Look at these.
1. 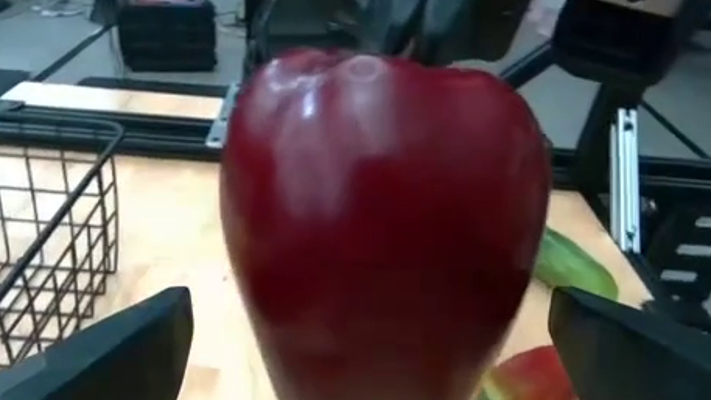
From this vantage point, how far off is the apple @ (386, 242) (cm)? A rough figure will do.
Approximately 8 centimetres.

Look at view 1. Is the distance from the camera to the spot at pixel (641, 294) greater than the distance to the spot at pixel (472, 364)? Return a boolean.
True

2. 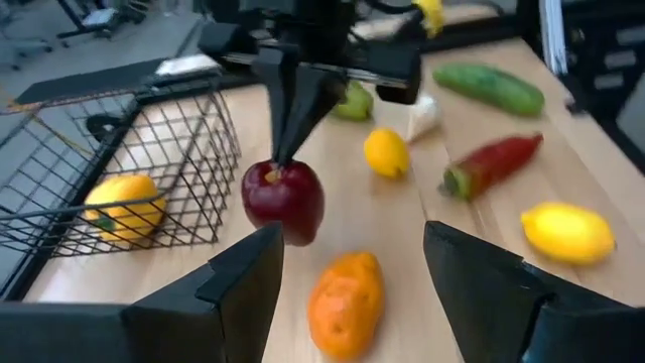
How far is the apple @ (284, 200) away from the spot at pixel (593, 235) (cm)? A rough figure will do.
Approximately 26 centimetres.

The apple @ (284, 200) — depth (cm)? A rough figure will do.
26 centimetres, roughly.

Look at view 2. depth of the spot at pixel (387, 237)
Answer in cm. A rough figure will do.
Somewhere near 35 centimetres.

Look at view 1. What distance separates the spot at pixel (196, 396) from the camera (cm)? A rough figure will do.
Its depth is about 32 centimetres.

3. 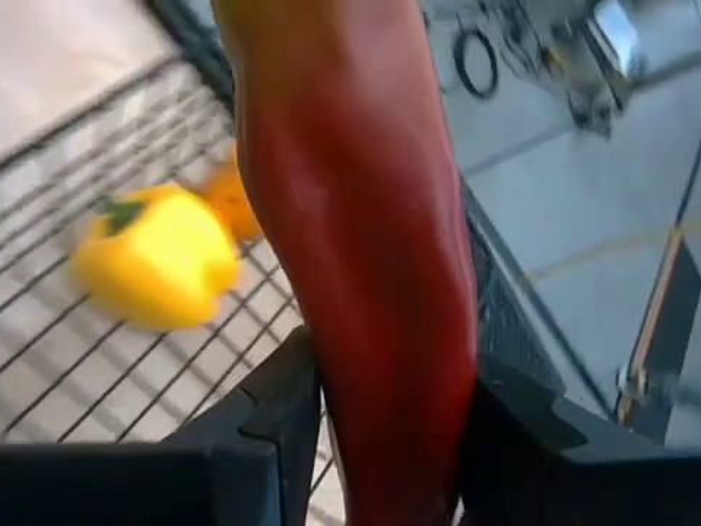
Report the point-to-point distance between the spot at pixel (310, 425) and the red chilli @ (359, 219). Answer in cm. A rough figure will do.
4 centimetres or so.

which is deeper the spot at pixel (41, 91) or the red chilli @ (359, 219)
The spot at pixel (41, 91).

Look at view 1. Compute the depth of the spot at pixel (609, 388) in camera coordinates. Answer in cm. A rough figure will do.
It's about 9 centimetres away.

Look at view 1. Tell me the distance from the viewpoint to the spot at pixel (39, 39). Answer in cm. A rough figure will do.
333 centimetres.

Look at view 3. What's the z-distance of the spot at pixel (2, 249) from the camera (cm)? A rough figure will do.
The depth is 26 centimetres.

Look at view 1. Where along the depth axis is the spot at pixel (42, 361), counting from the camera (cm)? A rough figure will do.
Depth: 7 centimetres.

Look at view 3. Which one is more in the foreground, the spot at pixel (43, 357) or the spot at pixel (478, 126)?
The spot at pixel (43, 357) is closer.

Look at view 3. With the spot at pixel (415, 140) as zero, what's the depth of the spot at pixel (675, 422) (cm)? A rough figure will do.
The spot at pixel (675, 422) is 276 centimetres farther back.

